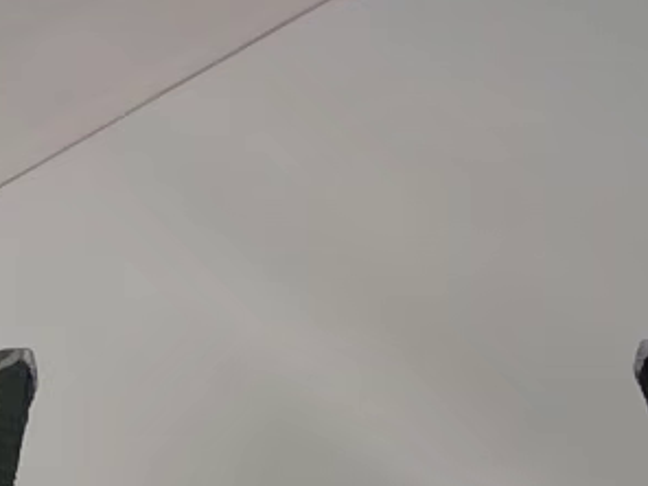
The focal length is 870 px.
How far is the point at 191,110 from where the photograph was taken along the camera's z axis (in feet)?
0.809

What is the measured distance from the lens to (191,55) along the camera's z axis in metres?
0.268

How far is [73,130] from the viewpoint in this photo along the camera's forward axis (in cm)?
24.0

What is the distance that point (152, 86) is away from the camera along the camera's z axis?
25.6 cm

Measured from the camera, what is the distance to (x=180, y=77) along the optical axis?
10.18 inches
